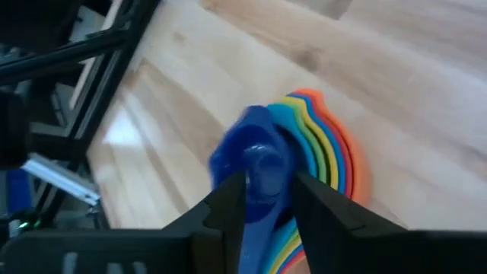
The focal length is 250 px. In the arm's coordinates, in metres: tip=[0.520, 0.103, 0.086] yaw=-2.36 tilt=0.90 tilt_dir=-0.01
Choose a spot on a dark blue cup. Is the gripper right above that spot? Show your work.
Dark blue cup: at (257, 164)
Going straight down, the gripper lands at: (342, 187)
Gap right in the image ≈ -0.021 m
Gap up in the image ≈ 0.011 m
Image right, in the arm's axes = (cos(yaw), sin(yaw)) = (cos(-2.36), sin(-2.36)) = (-0.710, -0.704)
Image up, in the arm's axes = (-sin(yaw), cos(yaw)) = (0.704, -0.710)
Move = gap right × image right + gap up × image up = -0.021 × (-0.710, -0.704) + 0.011 × (0.704, -0.710) = (0.023, 0.007) m
Goal = tip + move = (0.520, 0.103) + (0.023, 0.007) = (0.543, 0.110) m
Length of the move = √(0.023² + 0.007²) = 0.024 m
Lined up (within 0.02 m)? 0.024 ≥ 0.02, so no
